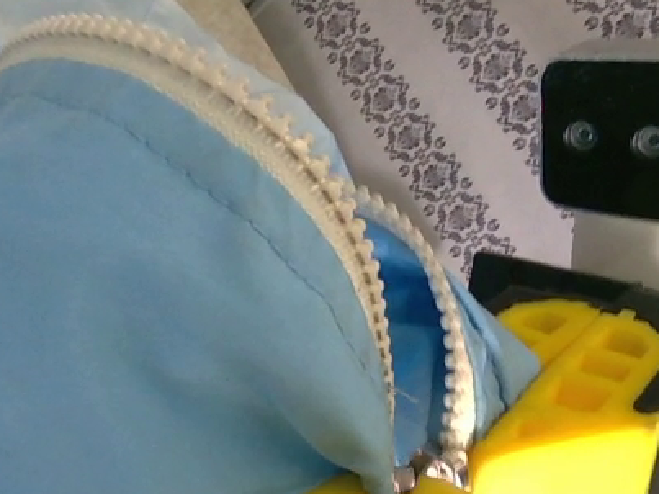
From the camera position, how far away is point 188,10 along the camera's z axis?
0.700 meters

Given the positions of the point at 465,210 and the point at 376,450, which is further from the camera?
the point at 465,210

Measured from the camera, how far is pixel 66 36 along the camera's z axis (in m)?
0.095

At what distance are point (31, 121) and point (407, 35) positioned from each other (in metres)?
0.748

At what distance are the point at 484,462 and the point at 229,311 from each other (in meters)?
0.055

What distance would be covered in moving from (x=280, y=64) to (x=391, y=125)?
187 mm

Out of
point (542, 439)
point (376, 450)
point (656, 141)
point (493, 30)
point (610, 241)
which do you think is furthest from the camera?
point (493, 30)

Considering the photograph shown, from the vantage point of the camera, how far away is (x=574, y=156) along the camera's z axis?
16.7 cm

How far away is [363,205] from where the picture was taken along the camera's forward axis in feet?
0.308

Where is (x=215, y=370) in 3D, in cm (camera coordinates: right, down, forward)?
(-1.5, 1.6, 8.6)

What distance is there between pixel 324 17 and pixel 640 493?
2.662 feet

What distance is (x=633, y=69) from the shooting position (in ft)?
0.489

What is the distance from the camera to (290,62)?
87.2 centimetres

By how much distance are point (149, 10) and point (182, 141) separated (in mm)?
372

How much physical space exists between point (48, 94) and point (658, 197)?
0.449 feet

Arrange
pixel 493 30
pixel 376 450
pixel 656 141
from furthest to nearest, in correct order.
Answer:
pixel 493 30, pixel 656 141, pixel 376 450

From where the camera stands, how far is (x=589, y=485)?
11.1 cm

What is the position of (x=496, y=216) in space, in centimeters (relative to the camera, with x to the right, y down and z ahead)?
(19.3, -3.5, 73.5)

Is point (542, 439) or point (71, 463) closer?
point (71, 463)

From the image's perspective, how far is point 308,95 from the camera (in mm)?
858

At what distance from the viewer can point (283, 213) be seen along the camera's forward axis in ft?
0.275

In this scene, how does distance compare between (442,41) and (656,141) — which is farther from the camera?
(442,41)

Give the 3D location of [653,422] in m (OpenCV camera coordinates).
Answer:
(0.059, 0.032, 0.111)
